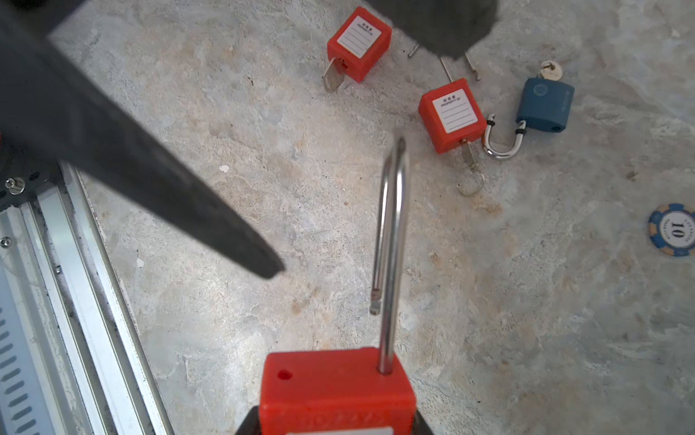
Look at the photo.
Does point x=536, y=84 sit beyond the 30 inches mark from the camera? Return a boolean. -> False
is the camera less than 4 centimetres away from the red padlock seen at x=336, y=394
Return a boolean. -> False
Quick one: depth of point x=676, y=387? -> Looks like 24.1 centimetres.
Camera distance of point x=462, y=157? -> I'd say 28.1 centimetres.
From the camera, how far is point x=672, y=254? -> I'd estimate 26.0 centimetres.
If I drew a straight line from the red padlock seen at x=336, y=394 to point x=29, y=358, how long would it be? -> Somewhere around 33.9 centimetres.
